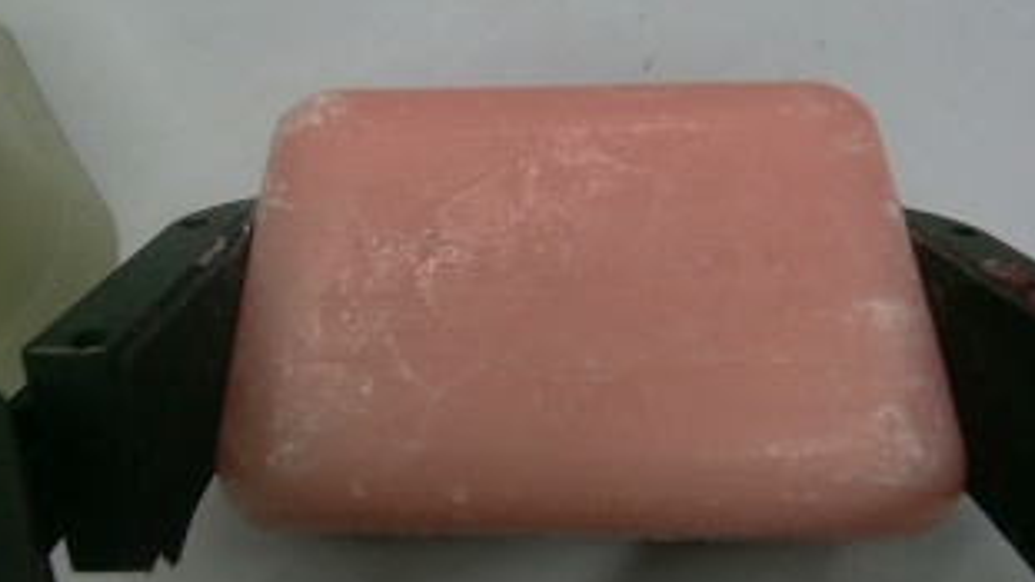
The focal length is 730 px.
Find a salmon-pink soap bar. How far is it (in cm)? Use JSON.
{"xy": [587, 330], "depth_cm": 7.2}
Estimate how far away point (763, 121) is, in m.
0.082
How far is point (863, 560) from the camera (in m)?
0.090
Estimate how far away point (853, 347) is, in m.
0.071
